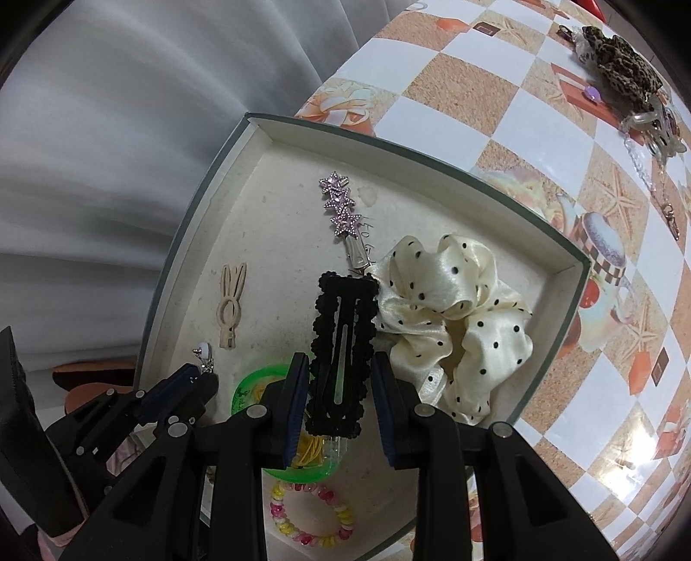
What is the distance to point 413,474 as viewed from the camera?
12.6 centimetres

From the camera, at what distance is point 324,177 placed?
0.150 metres

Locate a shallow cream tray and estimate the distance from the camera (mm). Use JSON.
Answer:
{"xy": [268, 130], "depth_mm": 146}

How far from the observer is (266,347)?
0.156 meters

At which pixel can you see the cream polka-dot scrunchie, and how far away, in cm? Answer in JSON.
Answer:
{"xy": [454, 311], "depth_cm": 9.3}

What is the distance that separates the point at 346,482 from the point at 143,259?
0.485 metres

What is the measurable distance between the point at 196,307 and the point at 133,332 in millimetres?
451

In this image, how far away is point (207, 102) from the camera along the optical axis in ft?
0.933

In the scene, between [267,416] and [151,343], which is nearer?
[267,416]

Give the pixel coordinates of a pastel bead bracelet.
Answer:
(311,518)

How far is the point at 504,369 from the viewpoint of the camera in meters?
0.084

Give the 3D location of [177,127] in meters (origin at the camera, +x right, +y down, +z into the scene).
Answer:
(-0.256, -0.264, 0.302)

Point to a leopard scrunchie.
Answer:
(622, 65)

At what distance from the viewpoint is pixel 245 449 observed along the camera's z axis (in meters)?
0.061

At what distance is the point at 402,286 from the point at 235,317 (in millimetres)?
110

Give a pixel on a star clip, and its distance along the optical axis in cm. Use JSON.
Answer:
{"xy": [341, 207], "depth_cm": 14.3}

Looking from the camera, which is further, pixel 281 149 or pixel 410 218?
pixel 281 149

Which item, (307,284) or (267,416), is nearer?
(267,416)

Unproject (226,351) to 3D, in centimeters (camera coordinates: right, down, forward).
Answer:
(-7.7, 4.0, 16.7)

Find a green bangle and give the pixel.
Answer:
(251, 380)

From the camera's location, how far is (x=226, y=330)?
0.544ft

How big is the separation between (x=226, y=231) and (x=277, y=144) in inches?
2.79

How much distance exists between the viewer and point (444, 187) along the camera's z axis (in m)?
0.113
